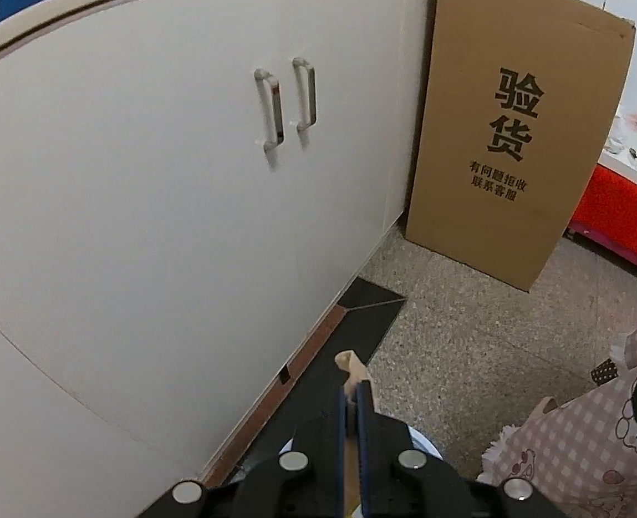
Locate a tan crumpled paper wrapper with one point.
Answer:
(352,370)

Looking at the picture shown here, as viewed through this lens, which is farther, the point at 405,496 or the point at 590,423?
the point at 590,423

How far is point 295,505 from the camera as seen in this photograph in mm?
59

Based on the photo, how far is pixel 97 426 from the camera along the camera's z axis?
0.28 m

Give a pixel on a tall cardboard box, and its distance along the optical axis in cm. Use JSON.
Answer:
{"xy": [520, 136], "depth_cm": 65.0}

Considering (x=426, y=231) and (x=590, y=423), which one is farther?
(x=426, y=231)

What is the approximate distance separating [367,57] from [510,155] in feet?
1.40

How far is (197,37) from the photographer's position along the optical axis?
9.64 inches

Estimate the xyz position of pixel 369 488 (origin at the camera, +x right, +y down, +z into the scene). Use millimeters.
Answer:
(11, 51, 63)

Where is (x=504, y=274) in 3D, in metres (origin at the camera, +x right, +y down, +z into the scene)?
(0.545, 0.033, 0.897)

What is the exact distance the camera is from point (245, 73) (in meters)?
0.32

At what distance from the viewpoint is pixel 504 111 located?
63.8 centimetres

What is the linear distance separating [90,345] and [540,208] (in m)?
0.92

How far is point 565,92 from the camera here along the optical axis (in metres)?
0.52

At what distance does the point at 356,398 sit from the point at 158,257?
27.7 cm

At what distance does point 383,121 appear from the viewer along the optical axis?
65.1 cm

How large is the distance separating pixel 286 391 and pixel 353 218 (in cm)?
40.4

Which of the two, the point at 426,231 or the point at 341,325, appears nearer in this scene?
the point at 341,325

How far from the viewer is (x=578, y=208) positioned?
941 mm
